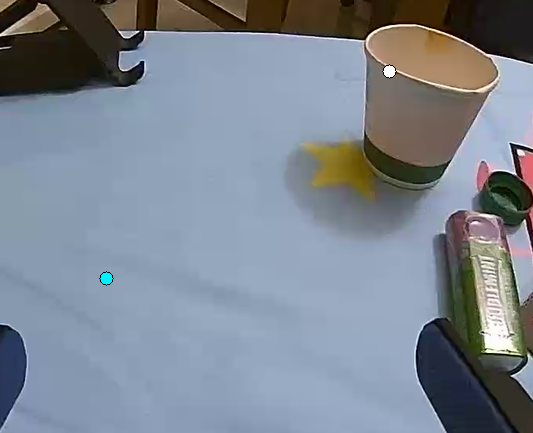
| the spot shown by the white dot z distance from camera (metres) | 0.210 |
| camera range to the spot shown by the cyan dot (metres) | 0.194 |
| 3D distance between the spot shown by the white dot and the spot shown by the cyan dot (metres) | 0.156 |
